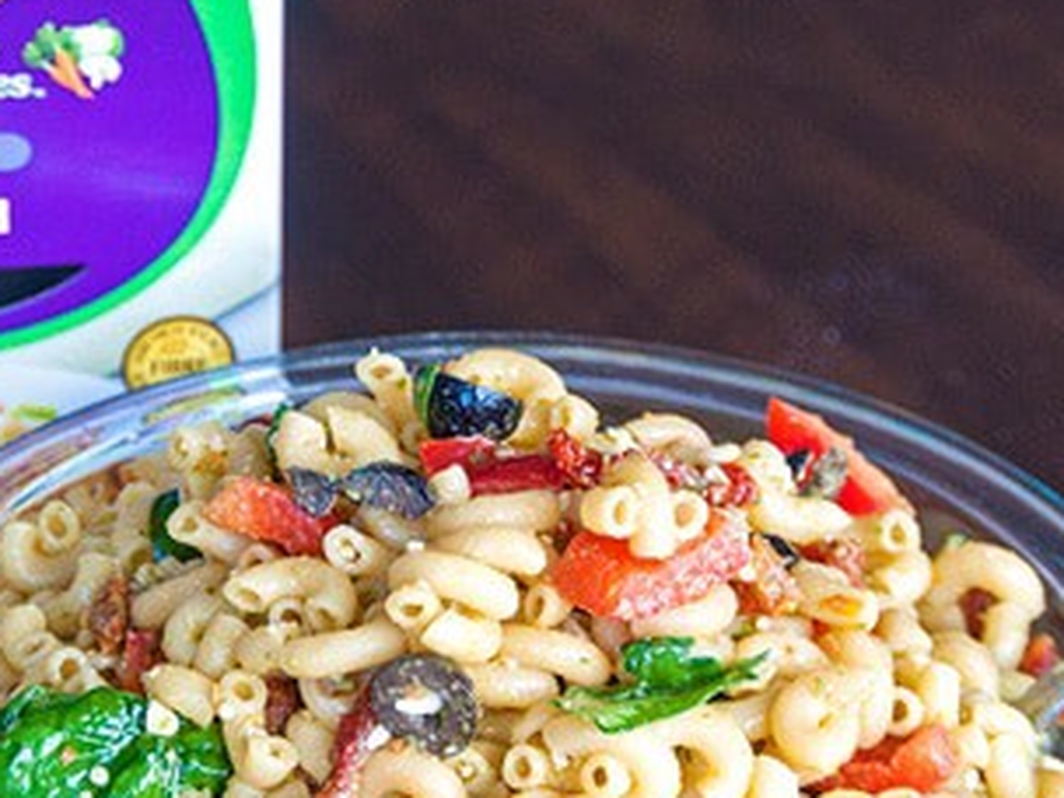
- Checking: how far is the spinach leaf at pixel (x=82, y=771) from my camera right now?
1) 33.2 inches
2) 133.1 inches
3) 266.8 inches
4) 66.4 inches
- 1) 33.2 inches
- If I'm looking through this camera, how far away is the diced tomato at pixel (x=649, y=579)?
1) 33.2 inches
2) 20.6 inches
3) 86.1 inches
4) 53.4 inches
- 1) 33.2 inches
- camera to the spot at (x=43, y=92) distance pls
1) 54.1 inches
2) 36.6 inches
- 2) 36.6 inches
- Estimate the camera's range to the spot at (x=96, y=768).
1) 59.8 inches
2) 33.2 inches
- 2) 33.2 inches
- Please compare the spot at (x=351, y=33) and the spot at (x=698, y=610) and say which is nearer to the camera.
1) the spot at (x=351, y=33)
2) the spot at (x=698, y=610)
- 2) the spot at (x=698, y=610)
